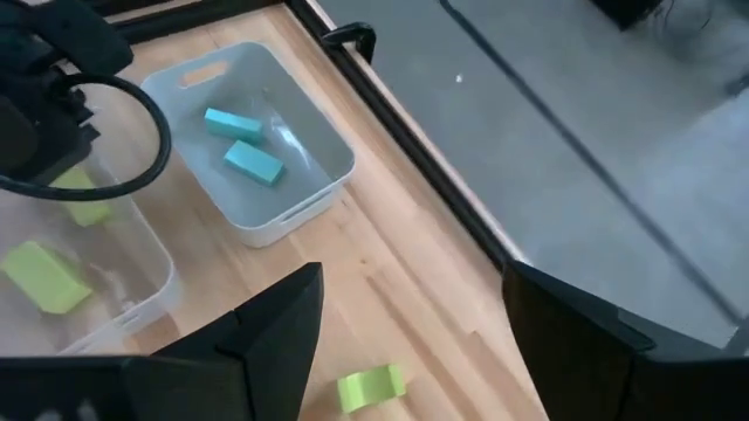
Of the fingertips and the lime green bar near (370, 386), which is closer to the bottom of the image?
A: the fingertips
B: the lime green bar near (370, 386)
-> B: the lime green bar near (370, 386)
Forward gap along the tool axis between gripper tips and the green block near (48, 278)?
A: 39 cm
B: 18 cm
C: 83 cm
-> B: 18 cm
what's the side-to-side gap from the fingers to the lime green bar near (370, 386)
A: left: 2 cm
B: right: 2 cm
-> A: left: 2 cm
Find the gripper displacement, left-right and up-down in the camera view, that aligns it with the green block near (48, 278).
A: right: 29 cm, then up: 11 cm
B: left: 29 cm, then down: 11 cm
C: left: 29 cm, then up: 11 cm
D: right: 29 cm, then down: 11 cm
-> B: left: 29 cm, then down: 11 cm
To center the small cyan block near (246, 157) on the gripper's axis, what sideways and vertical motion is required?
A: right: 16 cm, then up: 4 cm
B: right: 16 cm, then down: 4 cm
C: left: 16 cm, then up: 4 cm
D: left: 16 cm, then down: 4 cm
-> D: left: 16 cm, then down: 4 cm
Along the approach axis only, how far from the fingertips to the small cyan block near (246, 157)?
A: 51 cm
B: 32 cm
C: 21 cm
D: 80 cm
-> B: 32 cm
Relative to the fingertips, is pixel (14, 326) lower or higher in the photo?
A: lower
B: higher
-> A: lower
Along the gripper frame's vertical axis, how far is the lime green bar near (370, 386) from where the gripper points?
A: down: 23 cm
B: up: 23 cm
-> A: down: 23 cm
